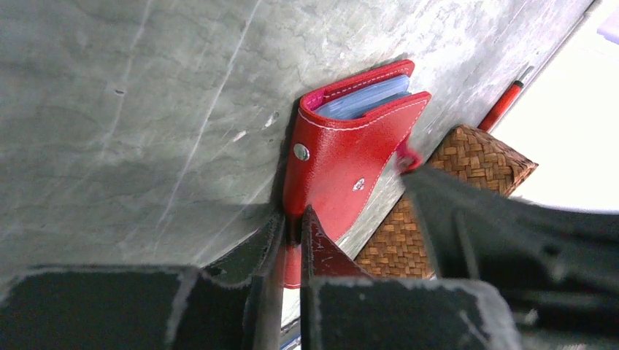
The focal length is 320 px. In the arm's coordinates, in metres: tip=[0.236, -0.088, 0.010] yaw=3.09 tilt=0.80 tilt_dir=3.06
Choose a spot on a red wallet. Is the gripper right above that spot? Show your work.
Red wallet: pixel (342, 149)
Where the gripper would land: (285, 204)
Gap right in the picture: about 0.017 m
Gap up in the picture: about 0.038 m
Picture right, in the arm's axes = (cos(yaw), sin(yaw)) = (cos(3.09), sin(3.09)) = (-0.999, 0.052)
Picture up, in the arm's axes = (-sin(yaw), cos(yaw)) = (-0.052, -0.999)
Move = gap right * picture right + gap up * picture up = 0.017 * (-0.999, 0.052) + 0.038 * (-0.052, -0.999) = (-0.019, -0.037) m
Goal = tip + move = (0.236, -0.088) + (-0.019, -0.037) = (0.217, -0.125) m
Length of the move = sqrt((-0.019)^2 + (-0.037)^2) = 0.042 m
Lined up (within 0.02 m)? 0.042 >= 0.02, so no
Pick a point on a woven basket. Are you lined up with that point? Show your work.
Woven basket: pixel (471, 154)
Where the gripper would land: (285, 204)
Gap right in the picture: about 0.217 m
Gap up in the picture: about -0.108 m, after correcting for the viewing angle (in raw pixels, the point is above the landing spot)
Picture right, in the arm's axes = (cos(yaw), sin(yaw)) = (cos(3.09), sin(3.09)) = (-0.999, 0.052)
Picture up, in the arm's axes = (-sin(yaw), cos(yaw)) = (-0.052, -0.999)
Move = gap right * picture right + gap up * picture up = 0.217 * (-0.999, 0.052) + (-0.108) * (-0.052, -0.999) = (-0.211, 0.119) m
Goal = tip + move = (0.236, -0.088) + (-0.211, 0.119) = (0.025, 0.031) m
Length of the move = sqrt((-0.211)^2 + 0.119^2) = 0.242 m
Lined up (within 0.02 m)? 0.242 >= 0.02, so no
